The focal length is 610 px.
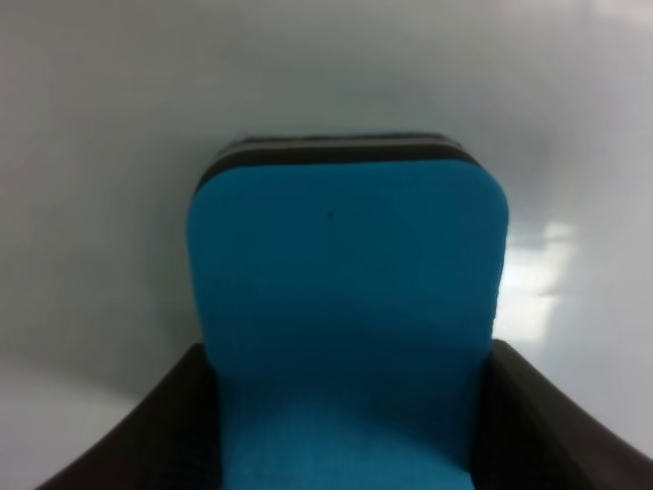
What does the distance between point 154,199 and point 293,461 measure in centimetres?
6.2

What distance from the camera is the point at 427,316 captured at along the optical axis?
118mm

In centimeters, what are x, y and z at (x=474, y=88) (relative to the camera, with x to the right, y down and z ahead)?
(3.0, -3.2, 12.2)

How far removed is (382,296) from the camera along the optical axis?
11.6 centimetres

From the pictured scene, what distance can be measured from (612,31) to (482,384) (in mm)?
74

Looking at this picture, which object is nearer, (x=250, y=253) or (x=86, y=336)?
(x=250, y=253)

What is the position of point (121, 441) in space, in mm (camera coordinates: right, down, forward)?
(-34, 32, 104)

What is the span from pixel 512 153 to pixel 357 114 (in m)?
0.033

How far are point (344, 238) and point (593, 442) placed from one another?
54mm

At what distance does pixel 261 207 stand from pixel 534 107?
0.197ft

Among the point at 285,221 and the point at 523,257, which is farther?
the point at 523,257

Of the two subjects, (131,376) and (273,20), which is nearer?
(273,20)

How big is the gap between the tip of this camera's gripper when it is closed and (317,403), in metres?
0.008

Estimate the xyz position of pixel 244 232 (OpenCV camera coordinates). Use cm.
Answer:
(-1.4, -0.3, 10.9)

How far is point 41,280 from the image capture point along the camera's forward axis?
0.438ft

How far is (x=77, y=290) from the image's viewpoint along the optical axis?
13.5 centimetres

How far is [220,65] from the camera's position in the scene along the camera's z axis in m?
0.116

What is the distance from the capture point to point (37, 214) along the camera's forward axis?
0.420 feet

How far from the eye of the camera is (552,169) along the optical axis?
0.131 m

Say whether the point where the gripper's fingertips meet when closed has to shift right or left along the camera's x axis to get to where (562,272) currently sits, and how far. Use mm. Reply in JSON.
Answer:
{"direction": "right", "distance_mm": 49}

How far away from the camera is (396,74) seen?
12.0 centimetres

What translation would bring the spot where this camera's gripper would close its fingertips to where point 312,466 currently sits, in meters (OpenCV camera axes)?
(-0.007, 0.015, 0.010)

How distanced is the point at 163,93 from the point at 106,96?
0.43 inches

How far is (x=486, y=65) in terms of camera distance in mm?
121
